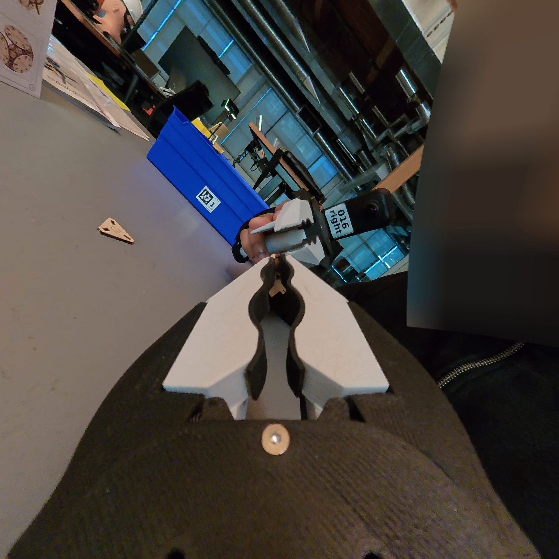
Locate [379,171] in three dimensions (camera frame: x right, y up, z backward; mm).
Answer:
(1672, 1804, -3921)

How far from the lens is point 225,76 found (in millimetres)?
4928

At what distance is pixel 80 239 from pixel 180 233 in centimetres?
15.4

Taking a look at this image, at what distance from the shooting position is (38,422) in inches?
3.57

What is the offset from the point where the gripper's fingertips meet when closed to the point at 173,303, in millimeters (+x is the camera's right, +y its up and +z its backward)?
(-93, -35, -52)

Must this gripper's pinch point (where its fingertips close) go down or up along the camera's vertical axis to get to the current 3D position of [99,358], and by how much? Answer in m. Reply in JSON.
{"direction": "down", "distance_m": 0.056}

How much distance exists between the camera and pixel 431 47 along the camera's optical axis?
1.941m

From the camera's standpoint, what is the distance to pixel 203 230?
16.17 inches

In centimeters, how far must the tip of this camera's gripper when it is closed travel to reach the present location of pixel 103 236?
15.2

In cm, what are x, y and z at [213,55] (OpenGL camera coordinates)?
(-136.2, 460.2, -482.4)

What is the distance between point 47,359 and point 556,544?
30.3 centimetres

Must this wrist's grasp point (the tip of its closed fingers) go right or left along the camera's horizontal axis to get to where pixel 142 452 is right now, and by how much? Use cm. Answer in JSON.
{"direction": "left", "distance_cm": 2.8}

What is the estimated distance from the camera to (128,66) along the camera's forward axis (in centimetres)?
187.8

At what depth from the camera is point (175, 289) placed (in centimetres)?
22.3

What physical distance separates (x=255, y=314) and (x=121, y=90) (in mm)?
2884

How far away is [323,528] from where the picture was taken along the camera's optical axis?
0.128ft

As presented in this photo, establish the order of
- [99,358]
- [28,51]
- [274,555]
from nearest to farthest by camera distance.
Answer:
[274,555]
[99,358]
[28,51]

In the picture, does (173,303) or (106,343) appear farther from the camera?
(173,303)

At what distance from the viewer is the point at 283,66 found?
4564mm

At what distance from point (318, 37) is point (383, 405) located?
18.004 feet

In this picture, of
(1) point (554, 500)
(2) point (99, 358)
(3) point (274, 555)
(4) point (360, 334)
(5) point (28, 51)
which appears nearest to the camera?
(3) point (274, 555)

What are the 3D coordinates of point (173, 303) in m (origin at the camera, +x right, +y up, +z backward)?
(-0.093, -0.021, -0.205)

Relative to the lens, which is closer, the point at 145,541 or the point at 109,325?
the point at 145,541

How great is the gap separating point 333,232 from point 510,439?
9.99 inches

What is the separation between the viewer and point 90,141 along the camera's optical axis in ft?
0.986

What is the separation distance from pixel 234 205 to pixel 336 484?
1.482 ft
